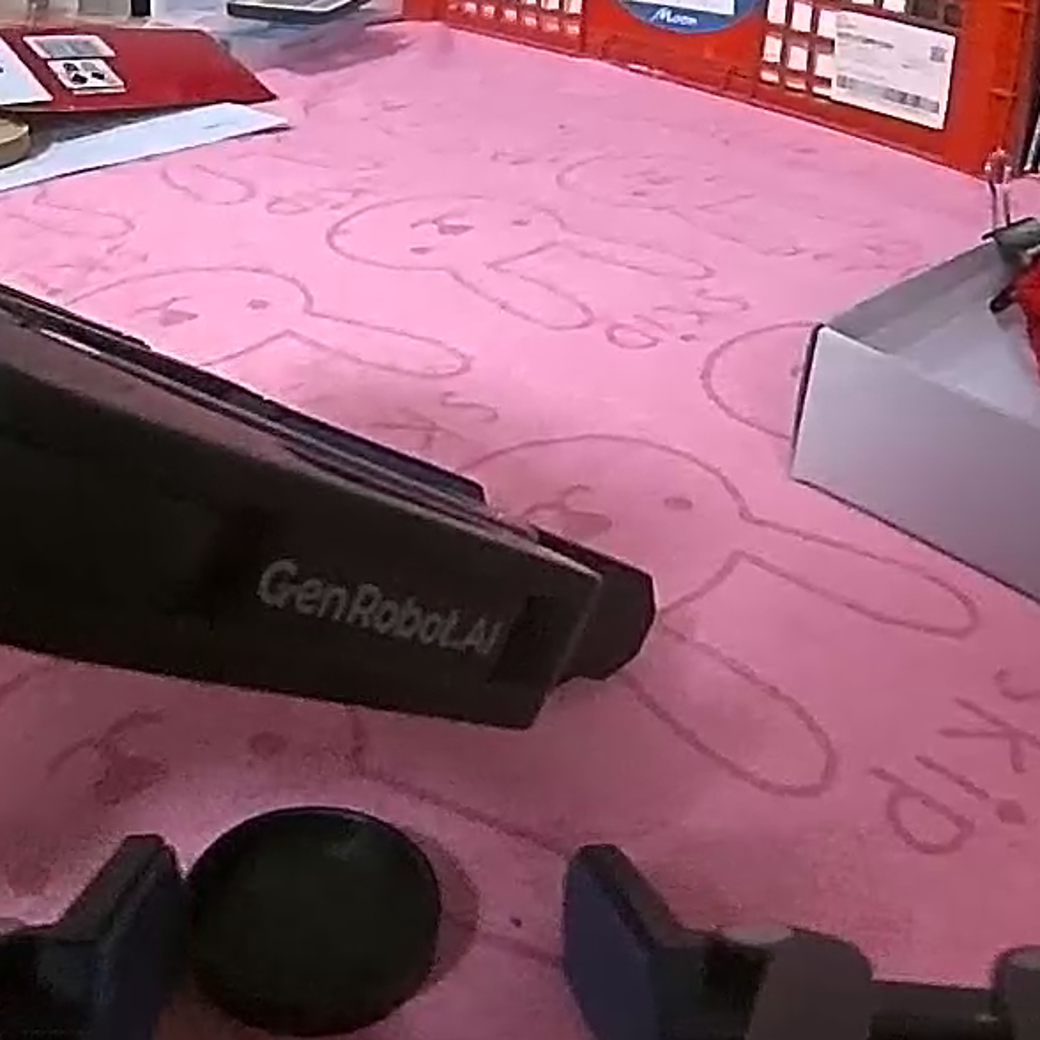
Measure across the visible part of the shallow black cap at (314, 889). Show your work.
True span ≈ 2.7 cm
Endpoints: (314, 809), (314, 1035)
Apparent span = 1035 - 809 = 226 px
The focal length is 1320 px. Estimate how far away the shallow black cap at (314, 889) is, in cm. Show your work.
Distance from the camera = focal length · true span / apparent span = 1320 · 2.7 / 226 = 15.8 cm
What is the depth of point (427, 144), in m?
0.478
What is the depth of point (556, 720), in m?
0.206
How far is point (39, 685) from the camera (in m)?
0.211
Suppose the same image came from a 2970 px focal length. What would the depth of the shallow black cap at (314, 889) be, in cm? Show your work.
Distance from the camera = focal length · true span / apparent span = 2970 · 2.7 / 226 = 35.5 cm
